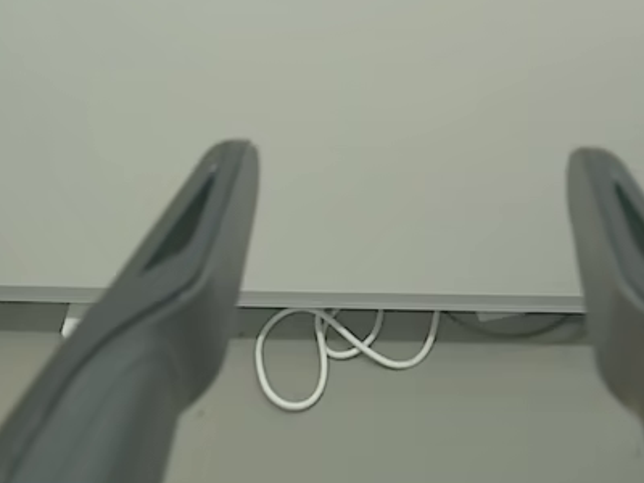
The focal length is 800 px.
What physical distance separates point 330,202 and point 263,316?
0.756 ft

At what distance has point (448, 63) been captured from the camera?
670 mm

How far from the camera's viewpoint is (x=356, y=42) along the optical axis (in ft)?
2.222

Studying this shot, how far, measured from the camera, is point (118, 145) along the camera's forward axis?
794mm

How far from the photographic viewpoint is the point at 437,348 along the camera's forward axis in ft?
2.832

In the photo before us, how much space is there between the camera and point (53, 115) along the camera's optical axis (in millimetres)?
791

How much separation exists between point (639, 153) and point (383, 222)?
0.253 metres

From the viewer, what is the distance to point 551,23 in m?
0.627

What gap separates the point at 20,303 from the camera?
104.0cm

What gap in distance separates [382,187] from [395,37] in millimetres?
154

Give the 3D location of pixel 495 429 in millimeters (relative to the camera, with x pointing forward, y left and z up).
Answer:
(763, -165, -178)

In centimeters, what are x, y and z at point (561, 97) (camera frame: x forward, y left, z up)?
(66.4, -20.9, 12.5)

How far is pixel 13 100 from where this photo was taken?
792 mm

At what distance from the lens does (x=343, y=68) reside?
2.278 ft

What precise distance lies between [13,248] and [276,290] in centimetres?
29.1

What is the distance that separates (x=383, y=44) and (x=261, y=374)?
37.8 cm

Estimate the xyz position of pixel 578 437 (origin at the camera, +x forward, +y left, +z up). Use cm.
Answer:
(73.8, -23.9, -18.2)

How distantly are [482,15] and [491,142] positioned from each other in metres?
0.122
